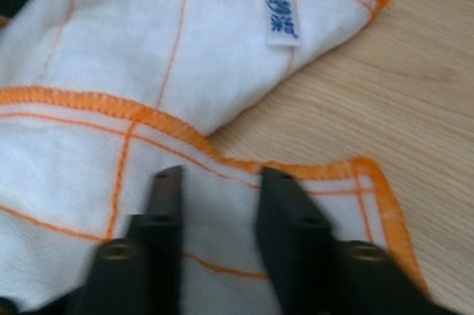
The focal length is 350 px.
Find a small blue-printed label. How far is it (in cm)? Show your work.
Location: (281, 7)
Opposite edges: (268, 23), (297, 20)
Size in pixels = sqrt((297 - 268)^2 + (23 - 20)^2) = 29 px
True size: about 1.1 cm
Depth = focal length * true size / size in pixels = 350 * 1.1 / 29 = 13.3 cm
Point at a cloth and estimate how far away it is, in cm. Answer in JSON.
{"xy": [13, 130], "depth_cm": 9.8}
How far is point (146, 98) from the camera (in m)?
0.11
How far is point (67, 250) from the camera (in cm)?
8.4
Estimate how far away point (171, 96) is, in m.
0.11
